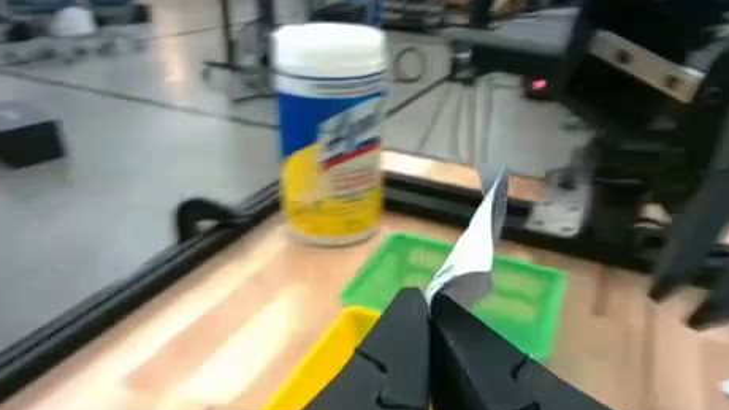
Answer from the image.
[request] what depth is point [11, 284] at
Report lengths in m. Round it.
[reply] ~1.92 metres
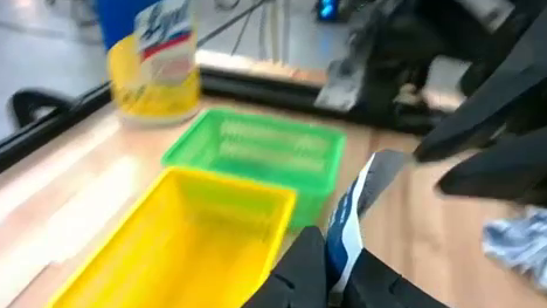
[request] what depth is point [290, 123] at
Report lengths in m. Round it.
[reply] ~0.41 metres
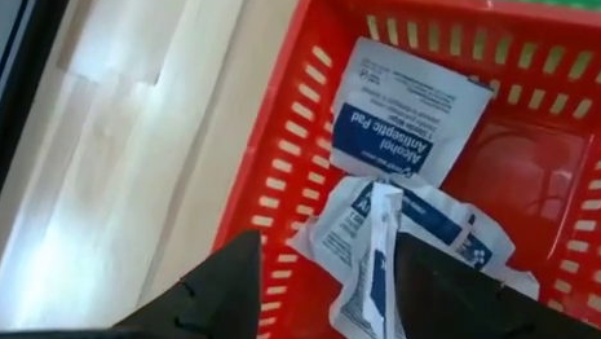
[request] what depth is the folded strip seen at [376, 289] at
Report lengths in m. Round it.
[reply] ~0.14 metres
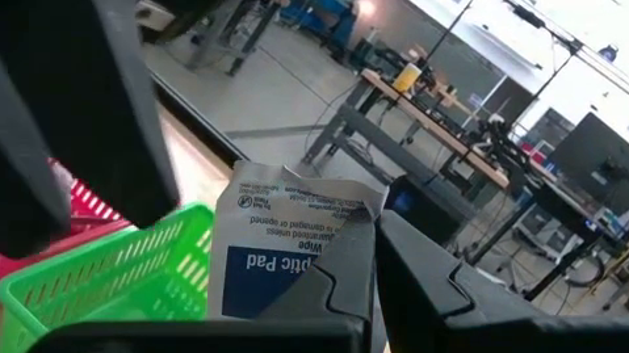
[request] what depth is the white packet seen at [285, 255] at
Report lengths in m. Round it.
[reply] ~0.11 metres
